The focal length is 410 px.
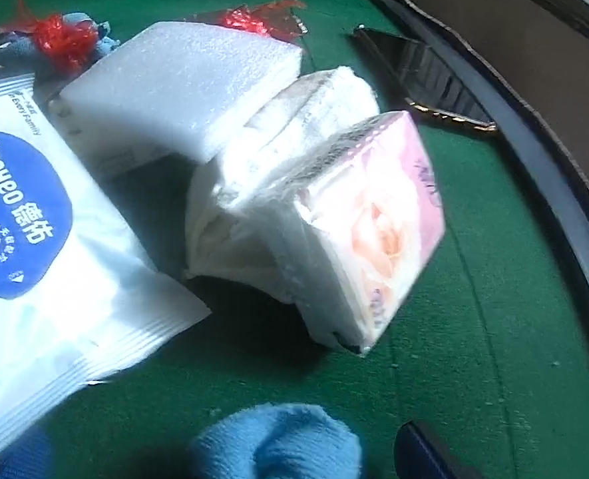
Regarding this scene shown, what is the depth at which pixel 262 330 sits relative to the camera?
0.138 metres

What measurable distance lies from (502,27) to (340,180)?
1.376m

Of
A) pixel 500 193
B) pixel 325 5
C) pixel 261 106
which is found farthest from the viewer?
pixel 325 5

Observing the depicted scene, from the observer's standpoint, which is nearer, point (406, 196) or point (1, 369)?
point (1, 369)

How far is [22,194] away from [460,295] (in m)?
0.174

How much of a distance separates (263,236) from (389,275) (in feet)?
0.127

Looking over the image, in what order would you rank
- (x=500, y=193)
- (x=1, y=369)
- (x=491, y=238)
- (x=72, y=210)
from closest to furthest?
1. (x=1, y=369)
2. (x=72, y=210)
3. (x=491, y=238)
4. (x=500, y=193)

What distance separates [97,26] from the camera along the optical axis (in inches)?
8.31

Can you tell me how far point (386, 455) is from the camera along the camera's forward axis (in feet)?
0.386

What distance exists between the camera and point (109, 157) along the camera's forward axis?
14.8 centimetres

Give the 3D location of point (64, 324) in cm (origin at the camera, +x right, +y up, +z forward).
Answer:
(-6.3, -2.2, 9.9)

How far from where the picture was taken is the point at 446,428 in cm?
12.8

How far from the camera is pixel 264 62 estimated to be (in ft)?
0.504

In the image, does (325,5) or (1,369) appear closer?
(1,369)

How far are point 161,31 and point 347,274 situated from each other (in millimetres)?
146

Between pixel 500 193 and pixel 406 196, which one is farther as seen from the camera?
pixel 500 193

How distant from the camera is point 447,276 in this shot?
6.88 inches

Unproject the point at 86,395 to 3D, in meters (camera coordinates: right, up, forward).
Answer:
(-0.063, -0.047, 0.108)

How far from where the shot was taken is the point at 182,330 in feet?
0.426

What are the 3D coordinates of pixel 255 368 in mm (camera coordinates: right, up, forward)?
(-12, -42, 127)

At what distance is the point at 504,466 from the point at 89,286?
0.159 metres

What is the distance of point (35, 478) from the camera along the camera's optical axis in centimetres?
7.6
